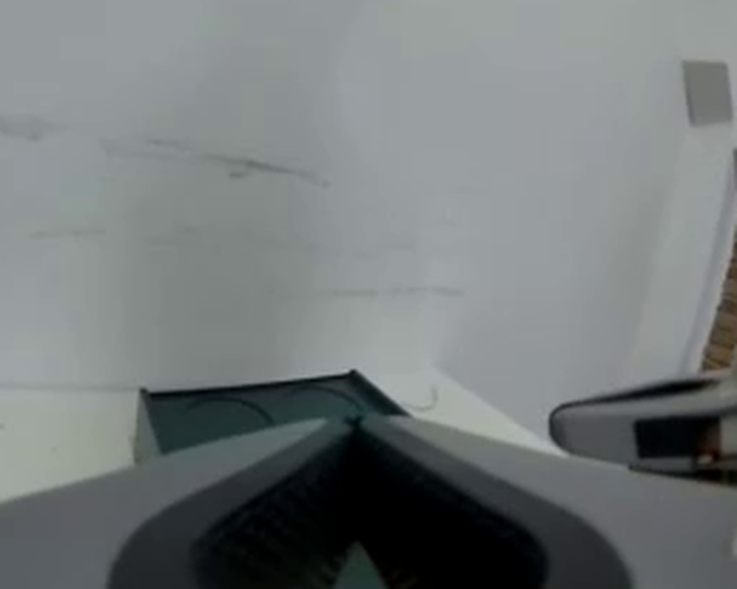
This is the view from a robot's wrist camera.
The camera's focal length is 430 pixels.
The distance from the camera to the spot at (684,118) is 1111 millimetres.
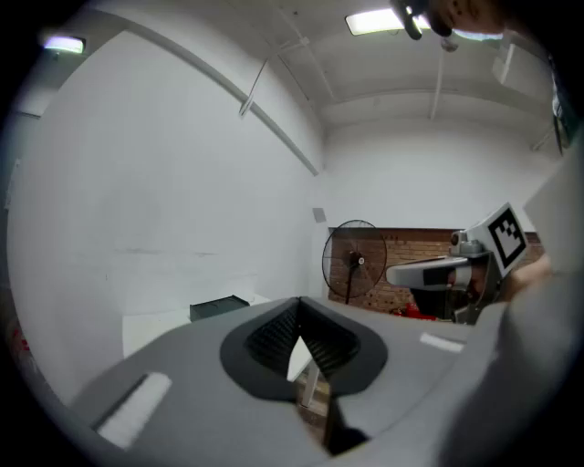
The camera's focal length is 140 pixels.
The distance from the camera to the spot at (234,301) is 616 millimetres.
